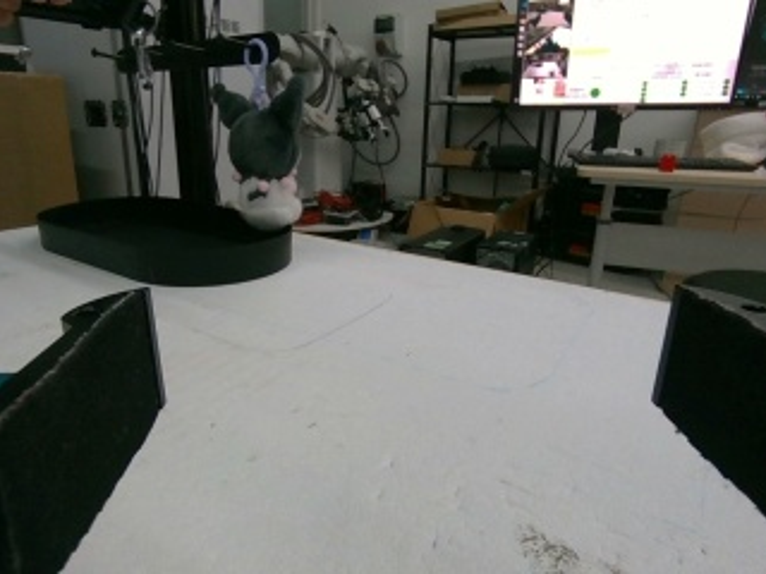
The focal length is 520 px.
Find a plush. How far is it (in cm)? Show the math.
Location: (262, 127)
Opposite edges: (261, 111), (272, 228)
Apparent span = √((272 − 261)² + (228 − 111)²) = 118 px
Real span ≈ 10.5 cm
Depth = focal length × real span ÷ apparent span = 520 × 10.5 ÷ 118 = 46.3 cm
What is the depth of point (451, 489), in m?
0.20
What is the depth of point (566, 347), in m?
0.31
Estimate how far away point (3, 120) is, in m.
1.76
